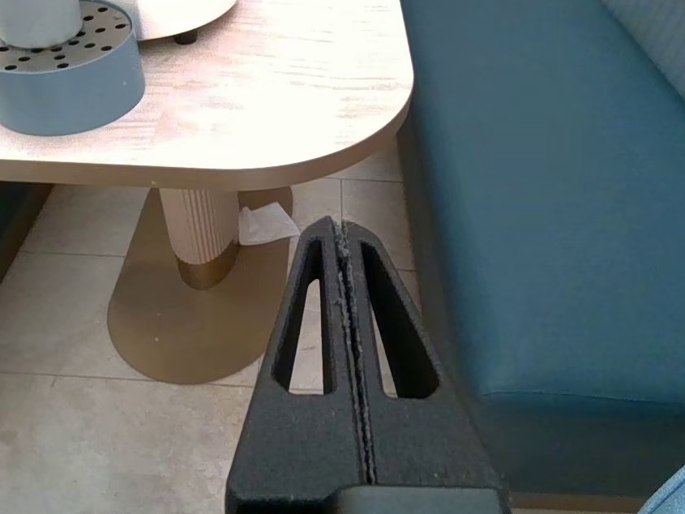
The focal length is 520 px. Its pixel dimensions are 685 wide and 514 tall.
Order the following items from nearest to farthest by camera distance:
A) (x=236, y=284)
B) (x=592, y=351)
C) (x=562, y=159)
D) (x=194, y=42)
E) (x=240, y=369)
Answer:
(x=194, y=42) → (x=592, y=351) → (x=562, y=159) → (x=240, y=369) → (x=236, y=284)

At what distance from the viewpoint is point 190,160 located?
35.8 cm

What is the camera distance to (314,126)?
39.1cm

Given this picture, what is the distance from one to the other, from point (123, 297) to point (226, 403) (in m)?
0.346

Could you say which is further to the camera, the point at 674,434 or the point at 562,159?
the point at 562,159

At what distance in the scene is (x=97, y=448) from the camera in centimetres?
88.8

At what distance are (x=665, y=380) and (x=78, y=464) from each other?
88.4cm

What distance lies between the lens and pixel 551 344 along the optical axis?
0.613 m

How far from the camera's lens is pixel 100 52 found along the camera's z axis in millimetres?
353

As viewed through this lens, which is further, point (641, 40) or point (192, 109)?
point (641, 40)

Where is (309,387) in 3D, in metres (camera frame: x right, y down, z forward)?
(-0.070, 0.262, 1.046)

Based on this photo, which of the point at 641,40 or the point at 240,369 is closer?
the point at 240,369

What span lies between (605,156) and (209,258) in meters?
0.740

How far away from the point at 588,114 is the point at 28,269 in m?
1.176

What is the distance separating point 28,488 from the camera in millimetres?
835

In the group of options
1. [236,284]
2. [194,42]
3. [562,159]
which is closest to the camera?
[194,42]

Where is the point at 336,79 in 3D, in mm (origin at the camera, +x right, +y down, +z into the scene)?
(-7, -146, 433)

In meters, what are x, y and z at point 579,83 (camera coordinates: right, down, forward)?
(0.422, -0.312, 0.994)

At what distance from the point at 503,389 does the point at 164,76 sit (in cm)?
48.1

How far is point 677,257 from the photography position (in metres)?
0.708

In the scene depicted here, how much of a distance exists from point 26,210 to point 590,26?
4.289 feet

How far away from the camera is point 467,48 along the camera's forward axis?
107.7cm

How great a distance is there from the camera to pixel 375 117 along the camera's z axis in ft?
1.313
